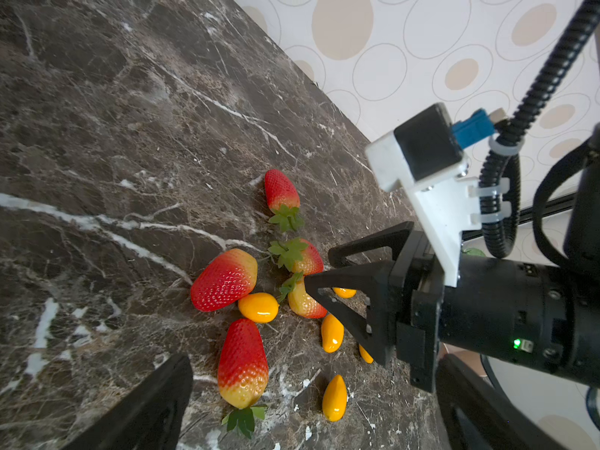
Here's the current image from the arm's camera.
Judging by eye, the kumquat at x=333, y=397 is two hundred fifty-three millimetres from the camera.
The distance between the lens and point x=29, y=411 is one hundred forty-four millimetres.
Looking through the camera, point x=195, y=157 is about two hundred sixty-four millimetres away.
Seen from the camera, point x=382, y=301 lies at a depth of one hundred forty-eight millimetres.
Point x=494, y=151 has a depth from the camera of one hundred twenty-six millimetres.
